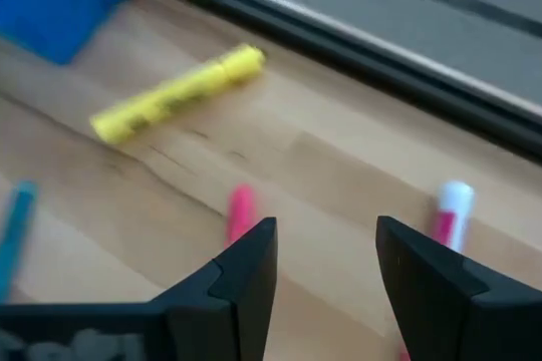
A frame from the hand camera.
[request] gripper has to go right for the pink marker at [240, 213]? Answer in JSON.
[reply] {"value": false}
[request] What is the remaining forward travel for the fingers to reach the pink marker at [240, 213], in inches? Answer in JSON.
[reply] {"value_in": 3.2}
